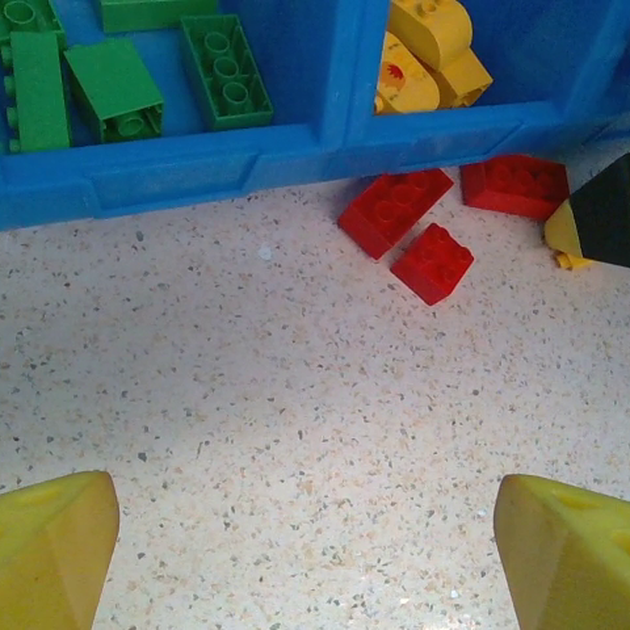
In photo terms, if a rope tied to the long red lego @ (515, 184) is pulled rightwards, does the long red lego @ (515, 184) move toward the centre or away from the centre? away from the centre
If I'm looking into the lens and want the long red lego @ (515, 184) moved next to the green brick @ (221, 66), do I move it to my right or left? right
